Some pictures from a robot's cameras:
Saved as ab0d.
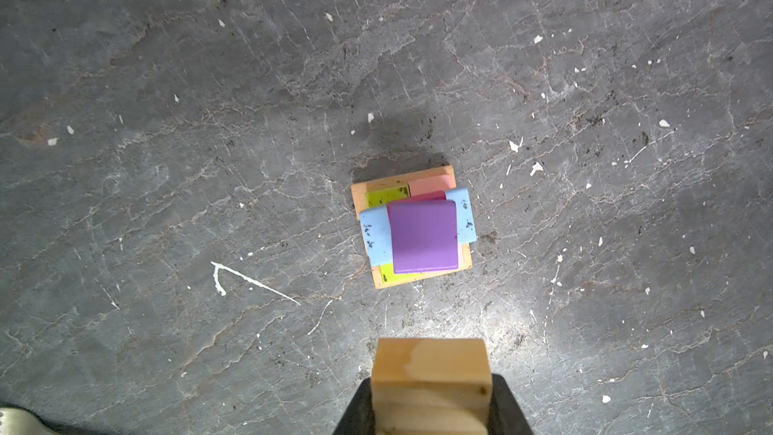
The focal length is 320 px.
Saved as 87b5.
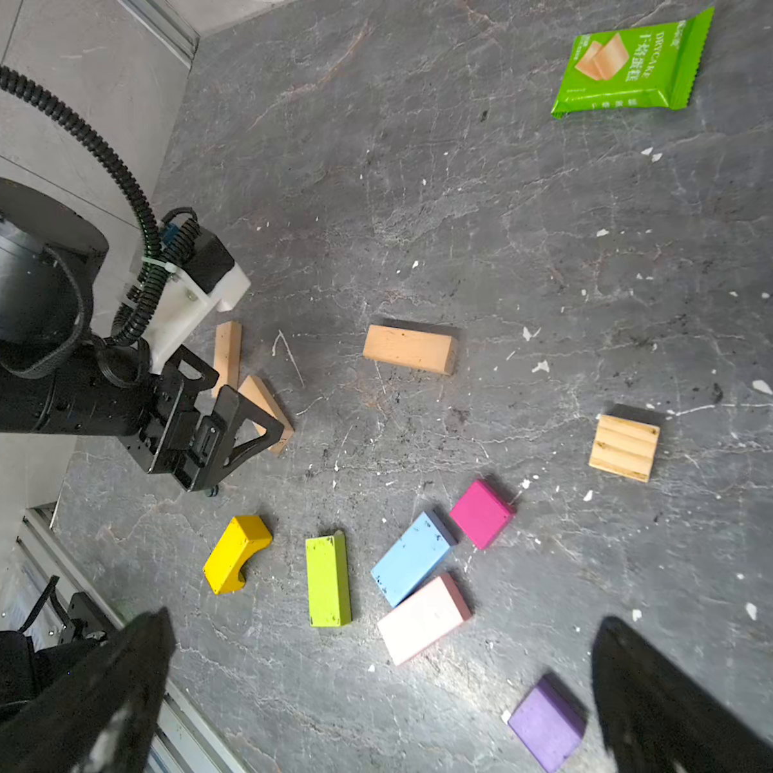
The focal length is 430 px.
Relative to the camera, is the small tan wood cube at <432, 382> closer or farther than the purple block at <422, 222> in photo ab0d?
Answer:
closer
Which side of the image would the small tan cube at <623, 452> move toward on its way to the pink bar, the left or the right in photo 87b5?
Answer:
left
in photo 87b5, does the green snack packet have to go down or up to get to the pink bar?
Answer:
down
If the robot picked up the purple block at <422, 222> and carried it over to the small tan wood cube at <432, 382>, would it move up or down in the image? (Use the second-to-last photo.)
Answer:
down
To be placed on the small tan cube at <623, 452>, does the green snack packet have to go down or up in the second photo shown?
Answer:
down
